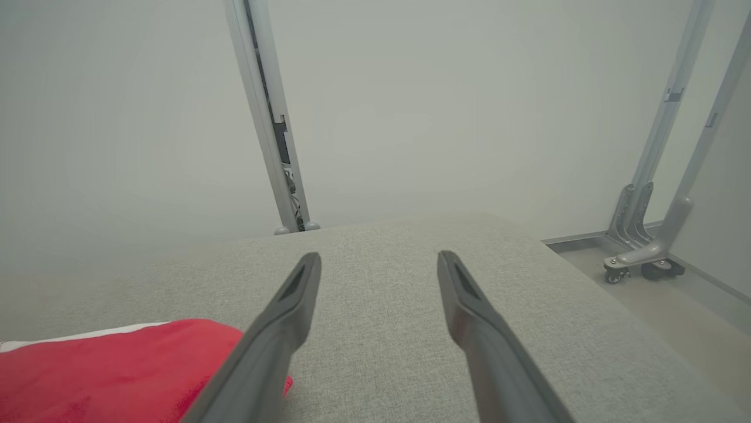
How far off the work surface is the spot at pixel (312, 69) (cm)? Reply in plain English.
The spot at pixel (312, 69) is 22.0 centimetres above the work surface.
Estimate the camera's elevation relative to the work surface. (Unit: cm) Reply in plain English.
The camera is 20.0 centimetres above the work surface.
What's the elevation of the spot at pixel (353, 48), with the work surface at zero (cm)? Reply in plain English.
Relative to the work surface, the height of the spot at pixel (353, 48) is 25.5 centimetres.
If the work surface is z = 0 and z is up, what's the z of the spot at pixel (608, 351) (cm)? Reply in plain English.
Measured up from the work surface, the spot at pixel (608, 351) is at 0.0 centimetres.
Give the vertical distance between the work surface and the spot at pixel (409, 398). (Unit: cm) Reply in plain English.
Measured up from the work surface, the spot at pixel (409, 398) is at 0.0 centimetres.
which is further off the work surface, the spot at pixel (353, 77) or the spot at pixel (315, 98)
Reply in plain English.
The one that's higher is the spot at pixel (353, 77).
